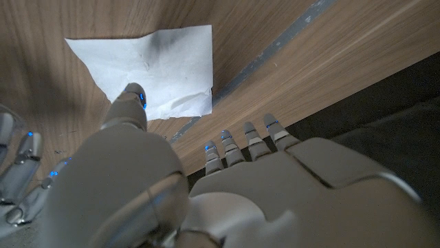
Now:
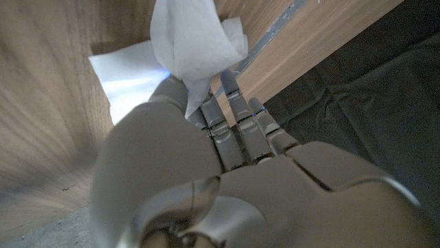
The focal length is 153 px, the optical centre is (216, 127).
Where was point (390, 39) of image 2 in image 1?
[353, 114]
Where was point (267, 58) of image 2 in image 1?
[248, 91]
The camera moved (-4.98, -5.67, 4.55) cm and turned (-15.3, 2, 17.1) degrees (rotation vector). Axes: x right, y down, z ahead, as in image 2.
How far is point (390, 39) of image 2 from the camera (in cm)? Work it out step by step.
In image 1: (353, 114)
Lens distortion: small, but non-square pixels can throw off triangulation
Depth ≈ 26.7 cm
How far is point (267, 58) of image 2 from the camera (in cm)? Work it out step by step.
In image 1: (248, 91)
Lens distortion: small, but non-square pixels can throw off triangulation
Depth ≈ 20.3 cm
